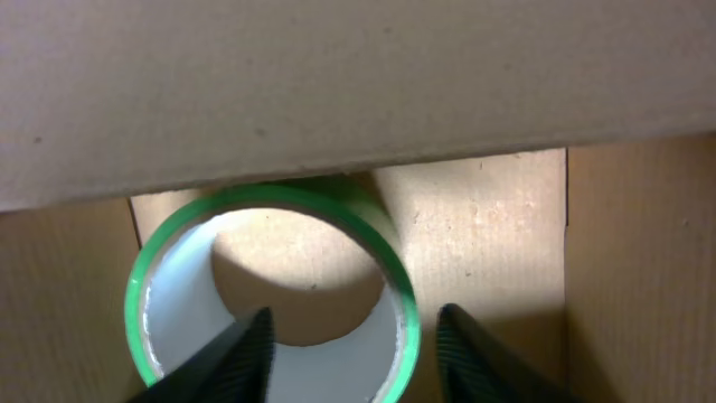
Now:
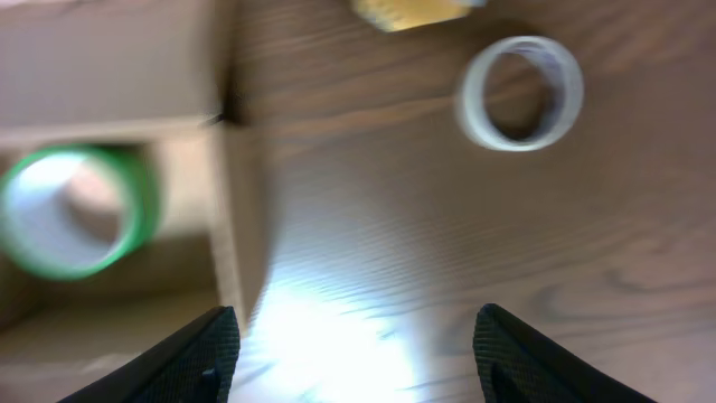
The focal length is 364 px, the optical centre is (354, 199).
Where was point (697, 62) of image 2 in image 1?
out of view
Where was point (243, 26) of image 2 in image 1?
out of view
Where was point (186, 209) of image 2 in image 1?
[432, 280]
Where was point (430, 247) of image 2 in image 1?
out of view
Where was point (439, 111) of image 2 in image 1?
out of view
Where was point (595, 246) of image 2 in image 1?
out of view
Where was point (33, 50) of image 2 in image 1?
out of view
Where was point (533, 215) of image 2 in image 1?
out of view
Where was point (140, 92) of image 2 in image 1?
[613, 15]
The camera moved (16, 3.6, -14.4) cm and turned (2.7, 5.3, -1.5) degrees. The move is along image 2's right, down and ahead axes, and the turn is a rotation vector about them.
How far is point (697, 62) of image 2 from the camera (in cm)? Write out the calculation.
In image 1: out of view, so can't triangulate
Estimated depth ≈ 32.4 cm
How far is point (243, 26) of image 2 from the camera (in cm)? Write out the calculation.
In image 1: out of view, so can't triangulate
Estimated depth ≈ 28.9 cm
